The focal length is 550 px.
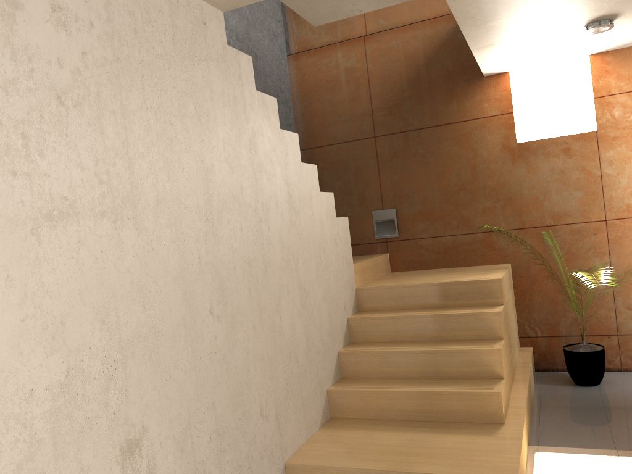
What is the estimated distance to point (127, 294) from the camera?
6.34 ft

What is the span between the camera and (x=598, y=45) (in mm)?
4081

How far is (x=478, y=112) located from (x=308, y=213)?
6.84 feet

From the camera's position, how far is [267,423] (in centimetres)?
274

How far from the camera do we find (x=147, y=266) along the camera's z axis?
204 cm

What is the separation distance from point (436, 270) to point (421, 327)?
1.15 m

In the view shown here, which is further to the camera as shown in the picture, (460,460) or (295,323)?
(295,323)

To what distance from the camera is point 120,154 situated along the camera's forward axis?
1.97 meters

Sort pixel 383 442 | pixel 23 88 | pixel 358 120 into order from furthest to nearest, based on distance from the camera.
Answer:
pixel 358 120 > pixel 383 442 > pixel 23 88

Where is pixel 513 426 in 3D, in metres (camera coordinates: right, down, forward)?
(1.08, 1.04, 2.99)

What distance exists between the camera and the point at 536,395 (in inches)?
159

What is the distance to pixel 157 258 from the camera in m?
2.10

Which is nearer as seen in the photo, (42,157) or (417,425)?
(42,157)

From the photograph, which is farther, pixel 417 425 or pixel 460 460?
pixel 417 425

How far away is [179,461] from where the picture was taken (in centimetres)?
210

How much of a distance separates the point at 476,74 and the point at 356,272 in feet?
6.64

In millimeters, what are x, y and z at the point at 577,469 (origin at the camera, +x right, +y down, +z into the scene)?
(1337, 1188, 2799)

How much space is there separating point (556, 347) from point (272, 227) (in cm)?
288

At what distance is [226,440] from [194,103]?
149cm

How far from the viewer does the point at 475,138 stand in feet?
15.4

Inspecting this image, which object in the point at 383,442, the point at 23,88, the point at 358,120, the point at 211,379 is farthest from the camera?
the point at 358,120

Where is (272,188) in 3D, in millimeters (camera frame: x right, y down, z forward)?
(-241, -269, 3036)

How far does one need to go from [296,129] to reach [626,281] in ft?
10.4
